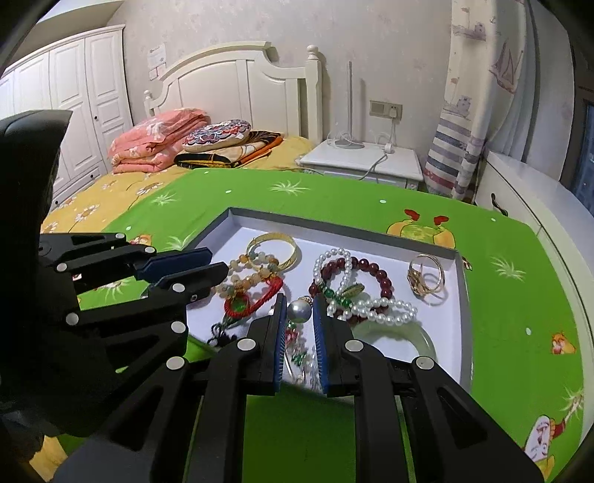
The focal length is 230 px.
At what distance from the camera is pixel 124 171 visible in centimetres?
119.0

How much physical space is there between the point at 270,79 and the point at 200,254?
131.4 centimetres

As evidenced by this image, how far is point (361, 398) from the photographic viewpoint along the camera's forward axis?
0.056 m

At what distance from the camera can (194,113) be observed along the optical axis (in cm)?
122.7

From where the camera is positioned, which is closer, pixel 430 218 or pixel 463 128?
pixel 430 218

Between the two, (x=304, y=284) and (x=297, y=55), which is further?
(x=297, y=55)

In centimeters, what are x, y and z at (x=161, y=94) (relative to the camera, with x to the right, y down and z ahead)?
(-111.6, -122.9, 131.2)

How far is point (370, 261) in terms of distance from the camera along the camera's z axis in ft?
0.800

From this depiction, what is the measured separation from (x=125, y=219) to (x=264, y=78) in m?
1.157

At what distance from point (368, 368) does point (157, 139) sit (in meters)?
1.397

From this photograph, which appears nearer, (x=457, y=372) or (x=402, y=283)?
(x=457, y=372)

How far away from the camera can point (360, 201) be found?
349mm

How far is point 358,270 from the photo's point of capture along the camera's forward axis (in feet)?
0.774

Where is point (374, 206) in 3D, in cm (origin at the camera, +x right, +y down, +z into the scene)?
(11.7, -6.1, 33.8)

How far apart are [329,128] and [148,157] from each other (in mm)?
1073

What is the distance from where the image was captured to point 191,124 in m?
1.214

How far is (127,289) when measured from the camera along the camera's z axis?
0.231m

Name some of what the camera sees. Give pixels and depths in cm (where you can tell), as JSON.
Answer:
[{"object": "pale beaded bracelet", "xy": [257, 273]}, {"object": "silver-grey pearl", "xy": [300, 312], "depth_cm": 11.7}, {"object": "green bedspread", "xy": [333, 201], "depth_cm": 35.3}, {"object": "white pearl strand", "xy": [381, 310]}, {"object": "shallow grey-walled tray", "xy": [460, 297], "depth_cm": 17.6}]
